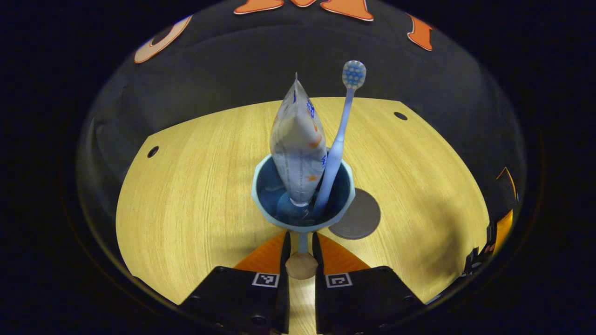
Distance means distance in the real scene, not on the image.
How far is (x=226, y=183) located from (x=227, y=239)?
0.126 meters

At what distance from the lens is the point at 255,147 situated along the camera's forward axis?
33.8 centimetres

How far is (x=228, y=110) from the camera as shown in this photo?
1.507ft

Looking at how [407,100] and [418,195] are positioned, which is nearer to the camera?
[418,195]

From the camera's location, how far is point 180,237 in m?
0.191

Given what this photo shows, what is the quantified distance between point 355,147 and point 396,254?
0.285 meters

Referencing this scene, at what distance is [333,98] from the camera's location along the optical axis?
1.537 feet

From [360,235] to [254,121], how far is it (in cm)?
42.1

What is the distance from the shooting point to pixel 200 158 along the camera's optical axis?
0.316m

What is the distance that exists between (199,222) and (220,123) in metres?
0.344

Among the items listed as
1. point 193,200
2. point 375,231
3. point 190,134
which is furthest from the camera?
point 190,134

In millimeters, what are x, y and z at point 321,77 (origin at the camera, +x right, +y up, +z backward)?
(71, 319, -361)

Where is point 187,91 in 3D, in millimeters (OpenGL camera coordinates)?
(-344, 282, -301)

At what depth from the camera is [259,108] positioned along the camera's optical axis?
455mm

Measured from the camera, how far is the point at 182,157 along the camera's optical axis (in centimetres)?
32.1

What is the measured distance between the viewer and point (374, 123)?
16.14 inches
